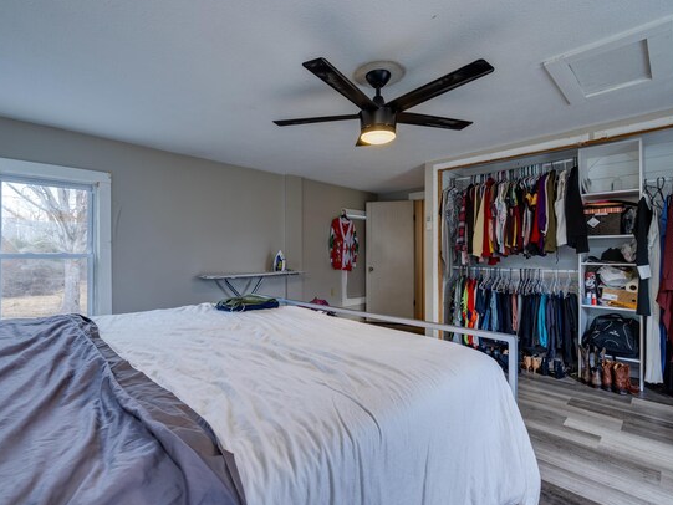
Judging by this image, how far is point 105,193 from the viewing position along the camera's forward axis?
295 cm

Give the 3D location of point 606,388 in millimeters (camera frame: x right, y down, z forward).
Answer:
(2247, 1139, 2776)

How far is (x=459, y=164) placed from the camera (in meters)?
3.62

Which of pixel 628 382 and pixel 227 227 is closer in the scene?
pixel 628 382

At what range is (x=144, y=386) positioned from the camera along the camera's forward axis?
991 millimetres

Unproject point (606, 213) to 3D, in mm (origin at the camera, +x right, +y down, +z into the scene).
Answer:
(2336, -336, 2909)

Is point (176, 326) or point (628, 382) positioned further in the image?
point (628, 382)

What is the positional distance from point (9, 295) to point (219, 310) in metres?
1.82

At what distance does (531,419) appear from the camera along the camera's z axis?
2.26m

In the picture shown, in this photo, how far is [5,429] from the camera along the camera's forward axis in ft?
2.40

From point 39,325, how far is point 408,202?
179 inches

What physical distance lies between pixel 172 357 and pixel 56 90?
2008 millimetres

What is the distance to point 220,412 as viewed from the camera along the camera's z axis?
2.86 feet

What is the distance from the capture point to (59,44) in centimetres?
166

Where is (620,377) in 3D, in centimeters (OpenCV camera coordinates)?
(231, 102, 272)

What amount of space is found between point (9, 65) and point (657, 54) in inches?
139

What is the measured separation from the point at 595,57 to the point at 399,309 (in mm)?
3850

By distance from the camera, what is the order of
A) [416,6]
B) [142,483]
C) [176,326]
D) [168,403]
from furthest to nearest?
[176,326] → [416,6] → [168,403] → [142,483]

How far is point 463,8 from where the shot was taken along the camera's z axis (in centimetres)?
147

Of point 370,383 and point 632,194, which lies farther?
point 632,194

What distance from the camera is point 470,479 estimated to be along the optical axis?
45.5 inches

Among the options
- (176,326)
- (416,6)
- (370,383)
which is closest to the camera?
(370,383)

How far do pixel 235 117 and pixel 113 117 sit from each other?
0.94 meters
